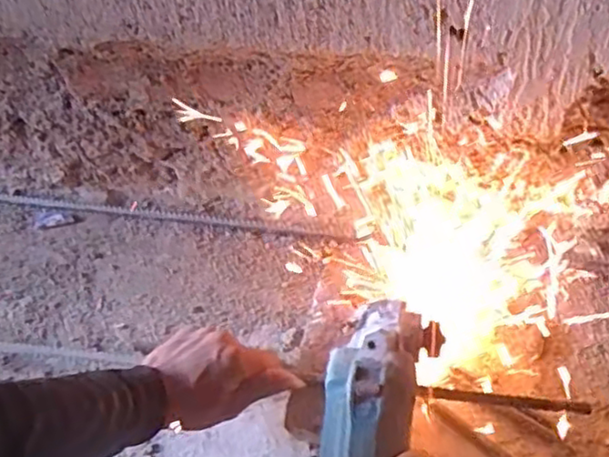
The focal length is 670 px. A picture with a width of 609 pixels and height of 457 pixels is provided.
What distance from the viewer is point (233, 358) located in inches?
21.65

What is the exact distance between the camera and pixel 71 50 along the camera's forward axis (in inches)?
24.92

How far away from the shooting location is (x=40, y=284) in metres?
0.74

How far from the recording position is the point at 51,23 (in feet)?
1.99

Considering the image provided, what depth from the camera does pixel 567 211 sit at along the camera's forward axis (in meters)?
0.68

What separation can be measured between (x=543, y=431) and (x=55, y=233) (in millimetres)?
561

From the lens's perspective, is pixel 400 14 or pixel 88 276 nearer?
pixel 400 14

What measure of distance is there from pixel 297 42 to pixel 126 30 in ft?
0.51

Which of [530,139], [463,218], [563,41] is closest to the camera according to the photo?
[563,41]

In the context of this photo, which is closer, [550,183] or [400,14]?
[400,14]

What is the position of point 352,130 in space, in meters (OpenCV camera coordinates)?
(0.047, -0.096, 0.655)

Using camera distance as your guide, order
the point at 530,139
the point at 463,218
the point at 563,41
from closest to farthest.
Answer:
the point at 563,41 → the point at 530,139 → the point at 463,218

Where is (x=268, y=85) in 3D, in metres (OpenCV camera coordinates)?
(-0.035, -0.137, 0.638)

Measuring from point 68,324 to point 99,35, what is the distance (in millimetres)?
299

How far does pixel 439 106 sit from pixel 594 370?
279 millimetres

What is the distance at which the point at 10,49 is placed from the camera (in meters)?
0.65

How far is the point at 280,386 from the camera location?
1.827 ft

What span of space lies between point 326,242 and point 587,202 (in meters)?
0.27

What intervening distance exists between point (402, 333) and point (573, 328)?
223mm

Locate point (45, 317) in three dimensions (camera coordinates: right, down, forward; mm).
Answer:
(-276, 94, 709)

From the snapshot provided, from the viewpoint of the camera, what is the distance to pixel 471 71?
56.0 centimetres

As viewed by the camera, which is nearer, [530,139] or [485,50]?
[485,50]

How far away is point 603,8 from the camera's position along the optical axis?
49.8 cm
